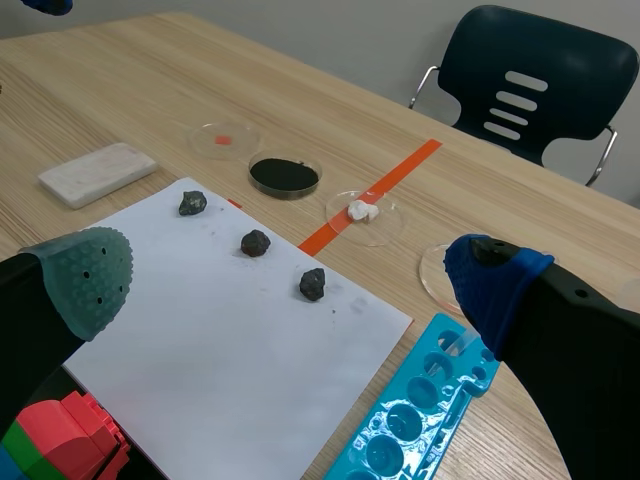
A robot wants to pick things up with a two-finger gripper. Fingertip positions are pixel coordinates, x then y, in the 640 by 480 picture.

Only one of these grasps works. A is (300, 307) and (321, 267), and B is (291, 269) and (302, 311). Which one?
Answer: A

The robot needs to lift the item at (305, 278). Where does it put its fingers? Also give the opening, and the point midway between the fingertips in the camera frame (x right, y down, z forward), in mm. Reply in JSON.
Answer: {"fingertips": [[289, 282], [334, 291]], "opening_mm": 43, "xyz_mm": [-13, 45, 362]}

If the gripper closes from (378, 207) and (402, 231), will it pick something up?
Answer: No

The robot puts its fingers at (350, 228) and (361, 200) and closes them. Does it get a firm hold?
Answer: Yes

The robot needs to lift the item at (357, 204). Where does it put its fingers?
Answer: [[336, 201], [387, 225]]

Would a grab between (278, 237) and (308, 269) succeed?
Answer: No

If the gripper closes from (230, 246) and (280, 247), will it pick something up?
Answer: Yes

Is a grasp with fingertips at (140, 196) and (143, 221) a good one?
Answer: No

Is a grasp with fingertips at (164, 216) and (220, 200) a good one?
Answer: Yes

